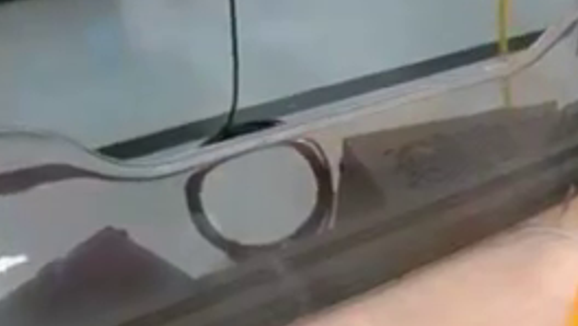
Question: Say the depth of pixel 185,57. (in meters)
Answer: 1.95

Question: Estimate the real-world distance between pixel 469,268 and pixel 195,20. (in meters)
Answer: 1.92

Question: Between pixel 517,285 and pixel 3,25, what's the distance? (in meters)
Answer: 2.01

